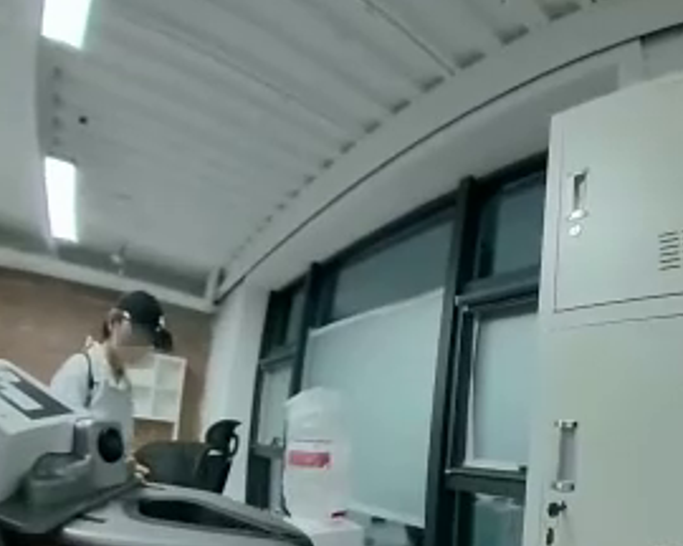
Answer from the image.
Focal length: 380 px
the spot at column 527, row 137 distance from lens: 6ft
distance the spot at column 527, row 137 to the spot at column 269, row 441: 10ft
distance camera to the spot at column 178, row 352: 15ft
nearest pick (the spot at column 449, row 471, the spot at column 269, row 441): the spot at column 449, row 471
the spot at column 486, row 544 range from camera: 4ft
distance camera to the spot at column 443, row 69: 6ft
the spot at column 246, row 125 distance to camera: 9ft
